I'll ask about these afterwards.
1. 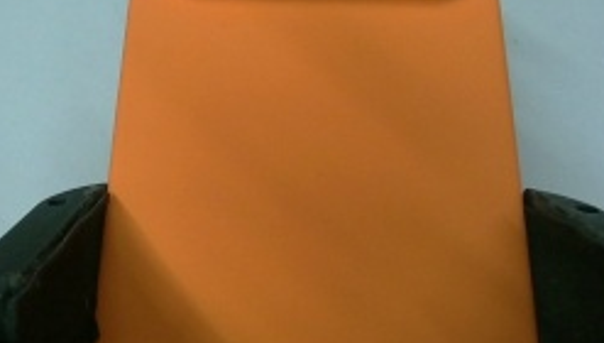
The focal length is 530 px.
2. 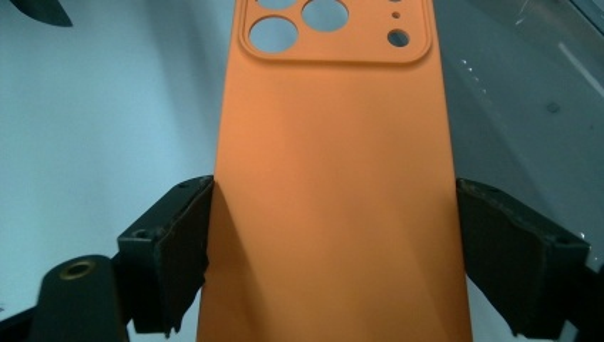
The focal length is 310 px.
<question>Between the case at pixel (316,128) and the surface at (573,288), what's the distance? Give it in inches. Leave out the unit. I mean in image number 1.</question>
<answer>1.7</answer>
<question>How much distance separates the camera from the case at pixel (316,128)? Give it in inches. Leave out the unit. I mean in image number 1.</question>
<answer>3.4</answer>
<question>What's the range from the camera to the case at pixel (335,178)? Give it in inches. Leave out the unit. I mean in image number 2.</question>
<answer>3.3</answer>
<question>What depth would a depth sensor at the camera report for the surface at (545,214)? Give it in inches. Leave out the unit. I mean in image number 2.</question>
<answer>6.4</answer>
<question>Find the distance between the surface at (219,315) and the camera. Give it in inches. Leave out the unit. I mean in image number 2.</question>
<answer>3.0</answer>
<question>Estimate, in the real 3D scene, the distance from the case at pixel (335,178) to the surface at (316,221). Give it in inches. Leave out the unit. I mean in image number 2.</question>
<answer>0.5</answer>
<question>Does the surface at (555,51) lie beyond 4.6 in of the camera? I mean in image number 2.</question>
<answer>Yes</answer>
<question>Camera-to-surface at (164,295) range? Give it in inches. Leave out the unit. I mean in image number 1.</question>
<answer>3.1</answer>
